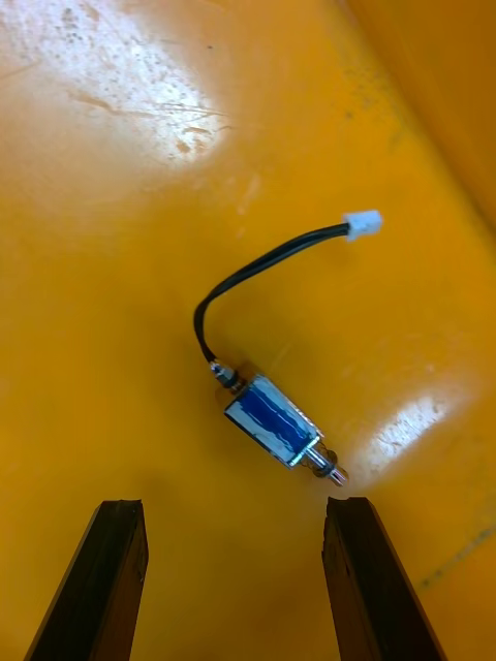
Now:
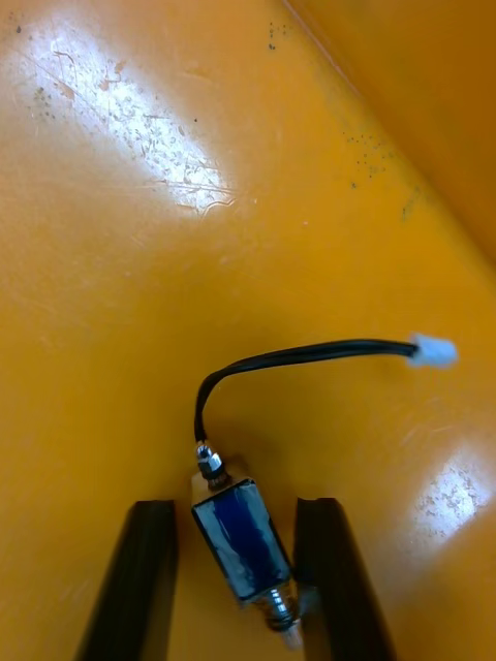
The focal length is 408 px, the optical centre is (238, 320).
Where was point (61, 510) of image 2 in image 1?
[90, 392]
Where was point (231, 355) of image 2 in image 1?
[236, 265]
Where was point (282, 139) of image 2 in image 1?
[287, 69]
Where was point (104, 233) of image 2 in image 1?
[127, 151]
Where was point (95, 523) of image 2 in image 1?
[119, 403]
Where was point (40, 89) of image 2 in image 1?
[68, 10]
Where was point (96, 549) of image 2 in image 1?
[119, 425]
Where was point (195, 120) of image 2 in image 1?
[210, 47]
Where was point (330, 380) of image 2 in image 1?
[319, 290]
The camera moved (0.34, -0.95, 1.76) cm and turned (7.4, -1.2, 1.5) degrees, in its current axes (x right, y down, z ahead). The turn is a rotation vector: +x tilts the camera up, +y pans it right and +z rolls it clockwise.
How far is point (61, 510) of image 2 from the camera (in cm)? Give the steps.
Match in image 1: (90, 392)
Lens distortion: small
Without the rotation = (90, 392) rotated by (-7.4, 1.2, -1.5) degrees = (98, 451)
Disparity in y = 451 − 510 = -59 px
Pixels from centre = 451 − 320 = 131 px
Depth = (focal length × move down − pixels from centre × move ahead) ÷ disparity = (408 × (-0.95) − 131 × 1.76) ÷ (-59) = (-387.6 − 230.56) ÷ (-59) = -618.16 ÷ (-59) = 10.5 cm
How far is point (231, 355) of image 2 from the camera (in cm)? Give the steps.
Match in image 1: (236, 265)
Lens distortion: small
Without the rotation = (236, 265) rotated by (-7.4, 1.2, -1.5) degrees = (244, 318)
Disparity in y = 318 − 355 = -37 px
Pixels from centre = 318 − 320 = -2 px
Depth = (focal length × move down − pixels from centre × move ahead) ÷ disparity = (408 × (-0.95) − (-2) × 1.76) ÷ (-37) = (-387.6 − (-3.52)) ÷ (-37) = -384.08 ÷ (-37) = 10.4 cm
